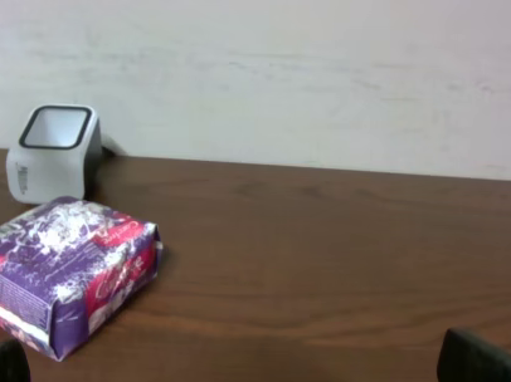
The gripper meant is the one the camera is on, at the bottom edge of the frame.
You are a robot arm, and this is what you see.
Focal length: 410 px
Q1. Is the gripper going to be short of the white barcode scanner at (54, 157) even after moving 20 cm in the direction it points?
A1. Yes

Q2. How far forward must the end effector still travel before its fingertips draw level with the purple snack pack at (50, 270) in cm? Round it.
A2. 18

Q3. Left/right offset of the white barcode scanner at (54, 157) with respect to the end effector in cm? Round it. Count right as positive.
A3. -19

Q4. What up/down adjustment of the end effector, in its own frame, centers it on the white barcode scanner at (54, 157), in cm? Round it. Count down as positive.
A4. 5

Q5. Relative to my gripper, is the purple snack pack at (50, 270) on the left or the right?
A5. left

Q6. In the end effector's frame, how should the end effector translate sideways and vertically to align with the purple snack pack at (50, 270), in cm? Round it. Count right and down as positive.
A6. -12, 8

